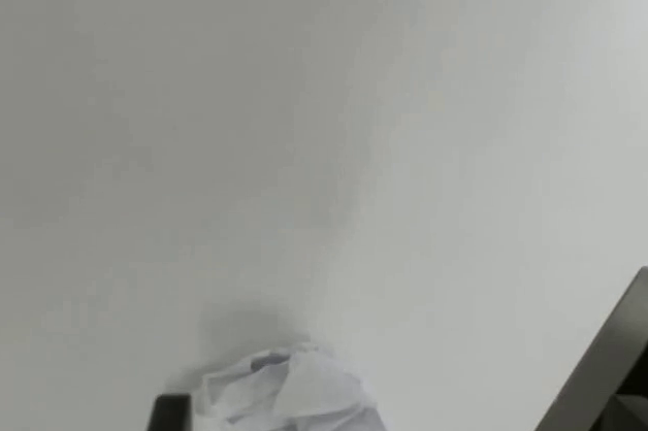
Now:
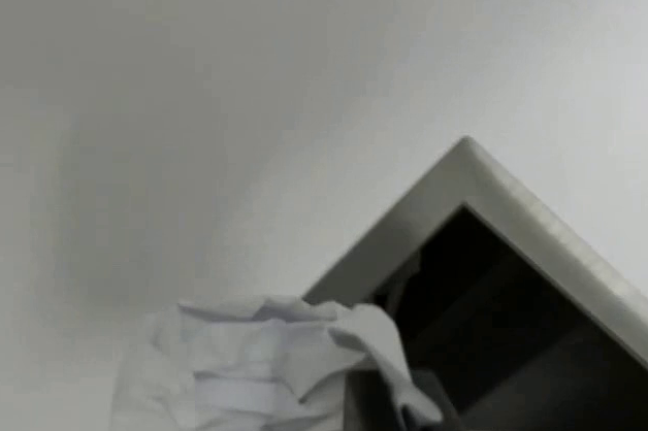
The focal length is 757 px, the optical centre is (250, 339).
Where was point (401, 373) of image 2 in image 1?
on the gripper
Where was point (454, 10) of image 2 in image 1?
[604, 174]
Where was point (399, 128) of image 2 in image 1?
[580, 284]
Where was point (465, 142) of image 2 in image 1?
[645, 272]
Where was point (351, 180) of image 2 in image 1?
[545, 341]
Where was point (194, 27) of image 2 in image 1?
[358, 267]
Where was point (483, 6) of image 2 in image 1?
[632, 161]
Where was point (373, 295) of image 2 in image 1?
[597, 429]
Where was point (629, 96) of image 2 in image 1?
out of view
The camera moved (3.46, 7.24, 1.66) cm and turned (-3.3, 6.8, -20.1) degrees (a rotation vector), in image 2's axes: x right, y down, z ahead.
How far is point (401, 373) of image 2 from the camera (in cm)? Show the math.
In image 1: it moves with the camera, so can't triangulate
Depth by eye ≈ 15.9 cm
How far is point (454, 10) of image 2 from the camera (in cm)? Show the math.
In image 1: (604, 174)
Lens distortion: small
With the camera's turn undone = (604, 174) rotated by (3.3, -6.8, 20.1) degrees = (544, 250)
Parallax in y = 250 - 10 = 240 px
Pixels from centre = 250 - 339 = -89 px
Depth = (focal length · move down - pixels from centre · move ahead) / parallax = (757 · 7.24 - (-89) · 1.66) / 240 = (5480.68 - (-147.74)) / 240 = 5628.42 / 240 = 23.5 cm
